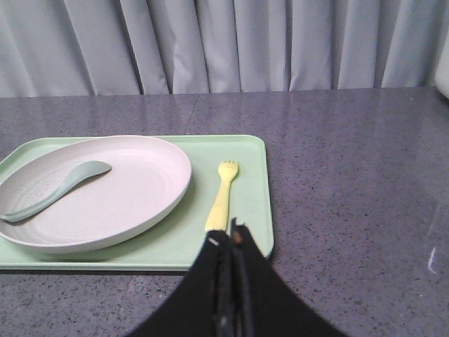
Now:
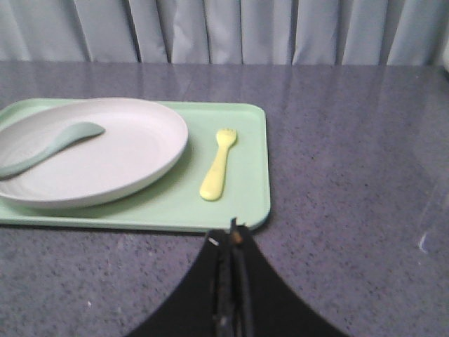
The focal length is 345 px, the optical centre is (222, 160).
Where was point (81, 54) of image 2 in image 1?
[85, 88]
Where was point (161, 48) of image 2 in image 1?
[162, 79]
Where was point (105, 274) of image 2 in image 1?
[118, 319]
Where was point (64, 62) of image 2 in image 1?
[69, 97]
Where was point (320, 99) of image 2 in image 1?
[318, 125]
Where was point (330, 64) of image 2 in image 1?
[326, 89]
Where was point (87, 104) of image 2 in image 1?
[94, 143]
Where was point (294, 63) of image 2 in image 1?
[291, 89]
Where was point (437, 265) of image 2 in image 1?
[437, 296]
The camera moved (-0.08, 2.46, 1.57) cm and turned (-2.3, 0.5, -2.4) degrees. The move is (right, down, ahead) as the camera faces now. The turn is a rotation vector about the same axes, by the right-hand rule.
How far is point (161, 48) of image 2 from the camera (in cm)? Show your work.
In image 1: (162, 79)
Lens distortion: small
Corrected for the turn = (162, 79) rotated by (2.3, -0.5, 2.4) degrees = (162, 62)
Parallax in y = 62 - 48 = 14 px
Pixels from centre = 62 - 160 = -98 px
Depth = (focal length × move down - pixels from centre × move ahead) / parallax = (345 × 2.46 - (-98) × 1.57) / 14 = (848.7 - (-153.86)) / 14 = 1002.56 / 14 = 71.6 cm
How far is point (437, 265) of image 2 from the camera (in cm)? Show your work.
In image 1: (437, 296)
Lens distortion: small
Corrected for the turn = (437, 296) rotated by (2.3, -0.5, 2.4) degrees = (424, 288)
Parallax in y = 288 - 265 = 23 px
Pixels from centre = 288 - 160 = 128 px
Depth = (focal length × move down - pixels from centre × move ahead) / parallax = (345 × 2.46 - 128 × 1.57) / 23 = (848.7 - 200.96) / 23 = 647.74 / 23 = 28.2 cm
